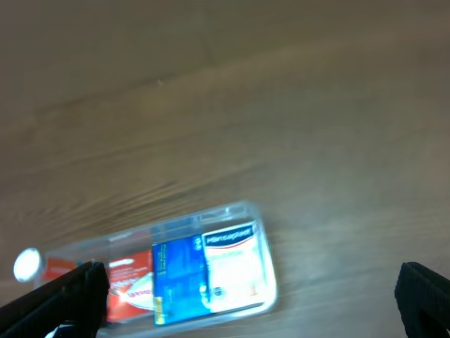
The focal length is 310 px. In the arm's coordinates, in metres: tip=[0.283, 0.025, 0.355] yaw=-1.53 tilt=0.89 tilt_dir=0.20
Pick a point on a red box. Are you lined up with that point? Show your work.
Red box: at (130, 268)
Where the gripper would land, going straight down: (297, 306)
Error right in the image: about -0.245 m
Error up in the image: about 0.051 m
Image right, in the arm's axes = (cos(yaw), sin(yaw)) = (cos(-1.53), sin(-1.53)) = (0.041, -0.999)
Image up, in the arm's axes = (-sin(yaw), cos(yaw)) = (0.999, 0.041)
Move = error right * image right + error up * image up = -0.245 * (0.041, -0.999) + 0.051 * (0.999, 0.041) = (0.041, 0.247) m
New position = tip + move = (0.283, 0.025) + (0.041, 0.247) = (0.324, 0.272) m
Length of the move = sqrt(0.041^2 + 0.247^2) = 0.250 m
Lined up (within 0.02 m)? 0.250 >= 0.02, so no
